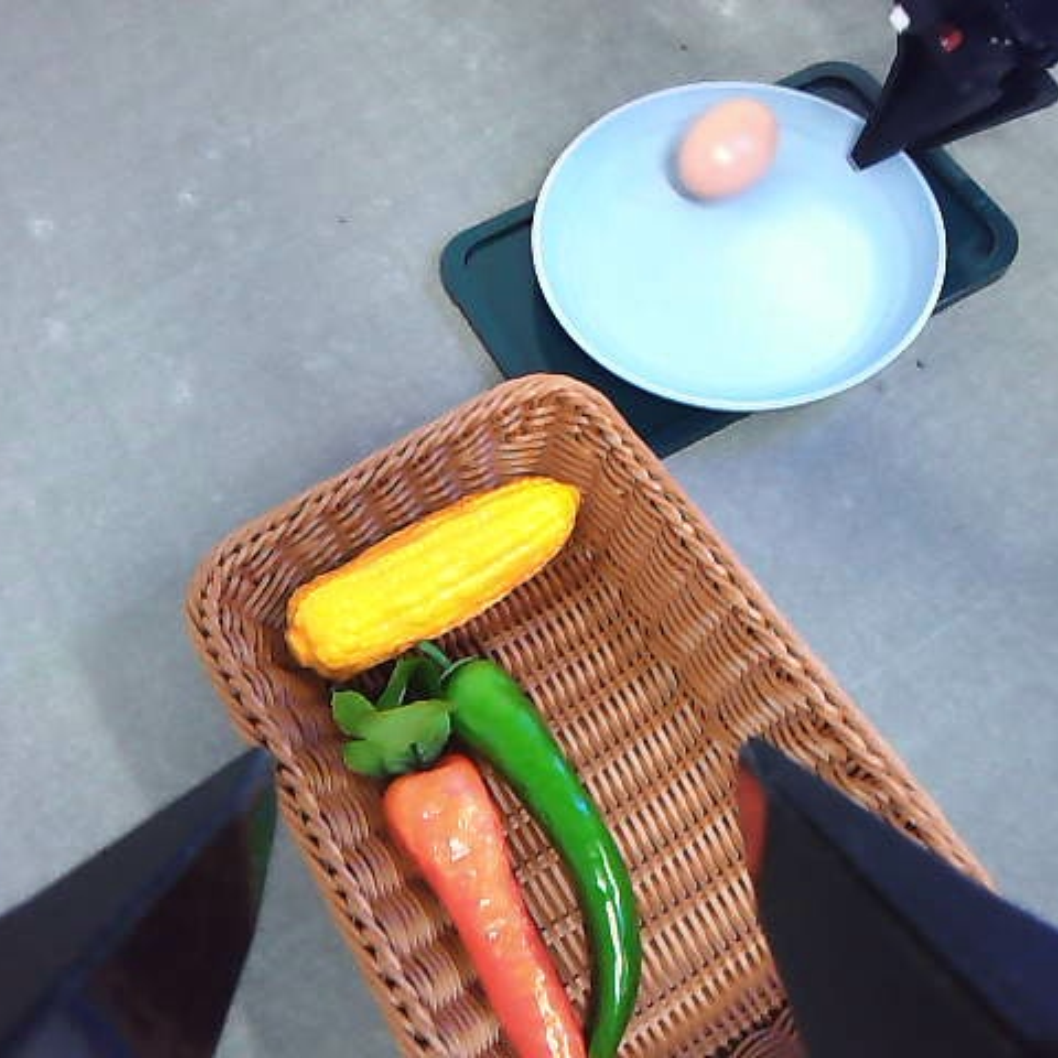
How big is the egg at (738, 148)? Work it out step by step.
Actual span ≈ 5.2 cm
Edges: (679, 148), (776, 148)
Span in the image = 776 - 679 = 97 px
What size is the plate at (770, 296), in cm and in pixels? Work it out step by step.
Actual span ≈ 20.5 cm
Edges: (534, 245), (944, 245)
Span in the image = 944 - 534 = 410 px
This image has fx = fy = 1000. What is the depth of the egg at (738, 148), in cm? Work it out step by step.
Depth = focal length * actual span / span in the image = 1000 * 5.2 / 97 = 53.6 cm
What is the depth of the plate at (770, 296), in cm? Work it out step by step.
Depth = focal length * actual span / span in the image = 1000 * 20.5 / 410 = 50.0 cm
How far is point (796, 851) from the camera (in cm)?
10.5
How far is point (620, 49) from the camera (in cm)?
60.5
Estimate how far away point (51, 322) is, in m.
0.54
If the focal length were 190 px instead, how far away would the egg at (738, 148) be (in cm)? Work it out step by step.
Depth = focal length * actual span / span in the image = 190 * 5.2 / 97 = 10.2 cm
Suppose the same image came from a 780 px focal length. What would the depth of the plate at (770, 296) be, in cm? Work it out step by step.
Depth = focal length * actual span / span in the image = 780 * 20.5 / 410 = 39.0 cm
